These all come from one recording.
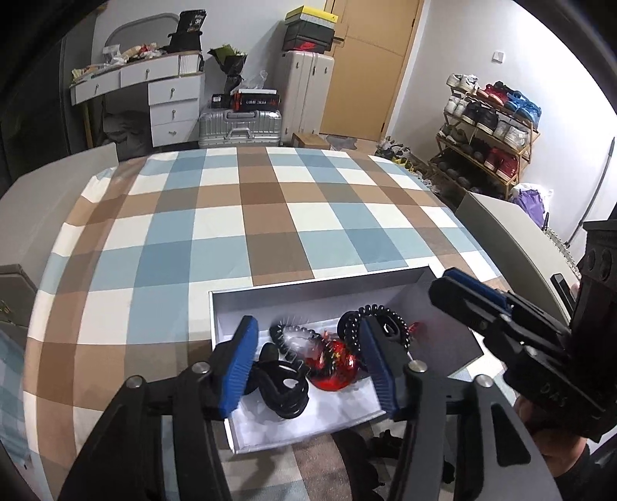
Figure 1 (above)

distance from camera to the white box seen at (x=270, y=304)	6.4 inches
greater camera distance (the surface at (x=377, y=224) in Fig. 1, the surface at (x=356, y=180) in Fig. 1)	the surface at (x=356, y=180) in Fig. 1
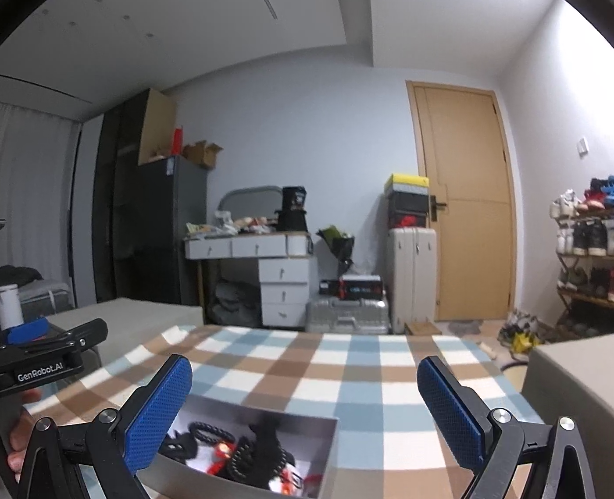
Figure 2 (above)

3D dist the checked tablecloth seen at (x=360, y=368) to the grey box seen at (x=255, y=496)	13.3 inches
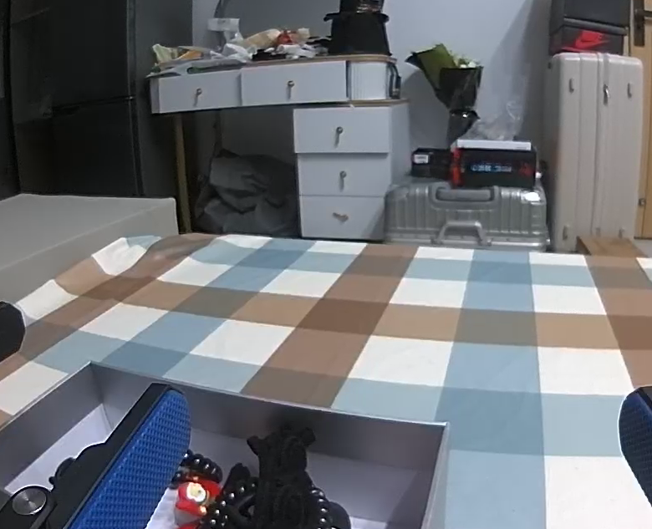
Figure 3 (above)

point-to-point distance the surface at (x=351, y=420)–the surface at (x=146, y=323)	11.5 inches
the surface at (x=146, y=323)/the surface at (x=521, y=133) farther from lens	the surface at (x=521, y=133)
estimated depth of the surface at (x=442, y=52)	65.1 inches
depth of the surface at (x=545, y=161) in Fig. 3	64.9 inches
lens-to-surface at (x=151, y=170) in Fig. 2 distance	76.2 inches
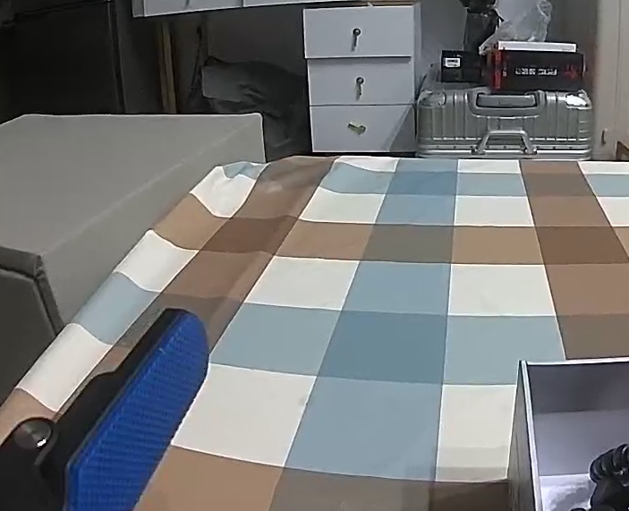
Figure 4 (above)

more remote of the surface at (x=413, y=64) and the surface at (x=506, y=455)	the surface at (x=413, y=64)
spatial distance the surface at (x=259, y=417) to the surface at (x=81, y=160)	13.8 inches
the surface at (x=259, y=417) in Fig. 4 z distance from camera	10.1 inches
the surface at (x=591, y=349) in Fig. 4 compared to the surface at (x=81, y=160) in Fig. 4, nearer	the surface at (x=591, y=349) in Fig. 4
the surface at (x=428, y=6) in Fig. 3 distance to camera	73.0 inches
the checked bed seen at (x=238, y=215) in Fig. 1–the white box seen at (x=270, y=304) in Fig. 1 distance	6.7 inches
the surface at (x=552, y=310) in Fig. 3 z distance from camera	16.1 inches
